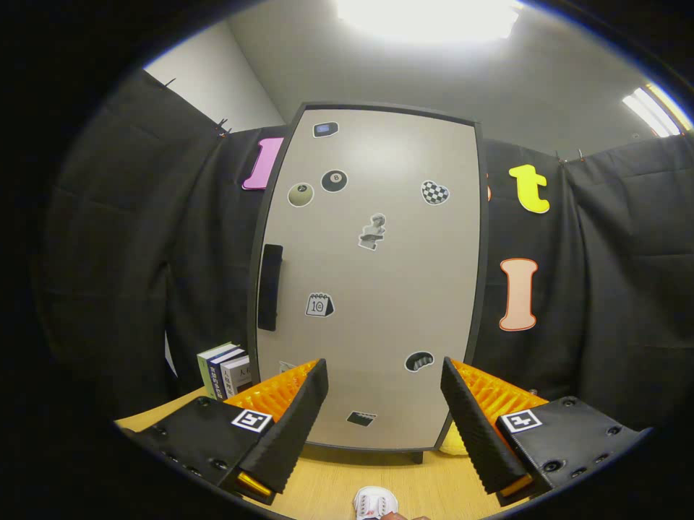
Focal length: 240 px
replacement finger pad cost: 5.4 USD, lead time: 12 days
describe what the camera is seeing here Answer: A two-fingered gripper with orange pads faces an upright pale panel with a dark frame and assorted stickers, with black curtains, colourful letters and some books around it.
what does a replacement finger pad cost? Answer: A replacement finger pad costs 5.4 USD.
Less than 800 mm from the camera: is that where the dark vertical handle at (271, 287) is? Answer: Yes
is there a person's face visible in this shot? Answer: No, there's no face in view.
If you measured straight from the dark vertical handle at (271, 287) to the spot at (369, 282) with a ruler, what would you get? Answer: Roughly 151 mm in a straight line.
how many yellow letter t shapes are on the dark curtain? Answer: There is one yellow letter t on the curtain.
